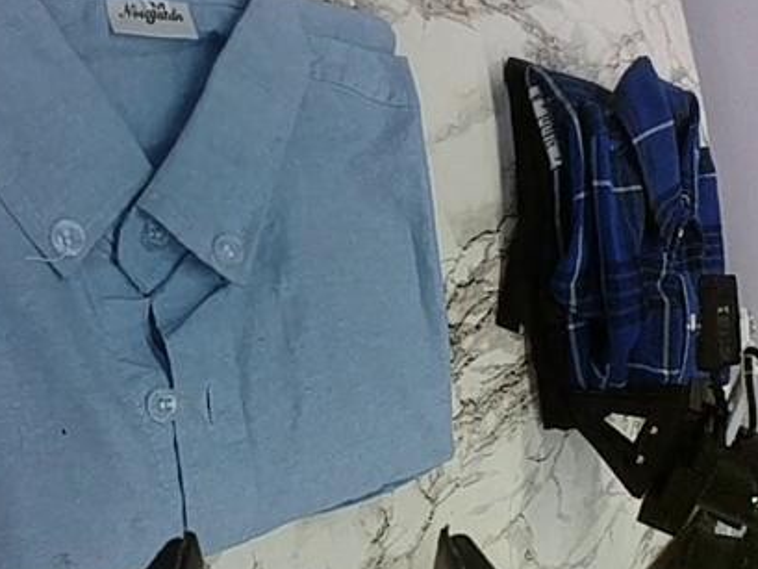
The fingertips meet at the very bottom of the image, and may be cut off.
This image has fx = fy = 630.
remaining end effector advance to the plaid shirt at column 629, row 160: 258 mm.
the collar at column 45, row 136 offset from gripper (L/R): Left: 84 mm.
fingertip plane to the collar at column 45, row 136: 114 mm.
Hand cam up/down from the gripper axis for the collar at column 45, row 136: Up.
